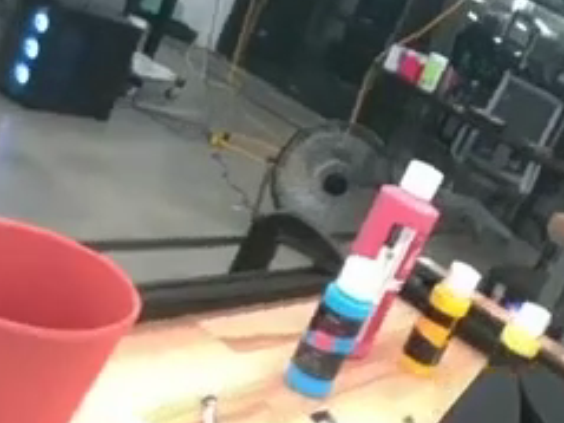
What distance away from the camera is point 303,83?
5303 mm

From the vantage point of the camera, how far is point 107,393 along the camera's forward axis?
447 mm

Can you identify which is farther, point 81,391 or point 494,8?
point 494,8

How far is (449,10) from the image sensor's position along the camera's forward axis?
4.945 meters

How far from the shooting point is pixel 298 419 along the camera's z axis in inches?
19.62

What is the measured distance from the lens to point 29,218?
2672 millimetres

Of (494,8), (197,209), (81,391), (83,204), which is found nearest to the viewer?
(81,391)

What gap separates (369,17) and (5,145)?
2.702 m

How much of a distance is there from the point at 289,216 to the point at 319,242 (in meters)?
0.039

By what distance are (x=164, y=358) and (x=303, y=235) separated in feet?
0.851

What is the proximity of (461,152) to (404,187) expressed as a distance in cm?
429.8

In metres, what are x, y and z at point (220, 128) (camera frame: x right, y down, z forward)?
(-0.326, -0.475, 4.683)

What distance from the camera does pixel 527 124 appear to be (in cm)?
456.6

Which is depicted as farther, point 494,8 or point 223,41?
point 223,41

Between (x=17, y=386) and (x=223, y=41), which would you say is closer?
(x=17, y=386)

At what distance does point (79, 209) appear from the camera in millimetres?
2893

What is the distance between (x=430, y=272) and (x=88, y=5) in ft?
10.229

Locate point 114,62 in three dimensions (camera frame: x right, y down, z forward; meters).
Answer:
(-0.726, -0.669, 3.775)

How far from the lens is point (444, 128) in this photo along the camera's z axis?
4748mm

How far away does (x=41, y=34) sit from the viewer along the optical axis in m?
3.526

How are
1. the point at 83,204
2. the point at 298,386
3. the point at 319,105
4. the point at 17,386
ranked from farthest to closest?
the point at 319,105 → the point at 83,204 → the point at 298,386 → the point at 17,386

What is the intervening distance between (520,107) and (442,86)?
513mm

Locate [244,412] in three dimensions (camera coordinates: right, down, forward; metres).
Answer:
(-0.022, 0.124, 0.482)
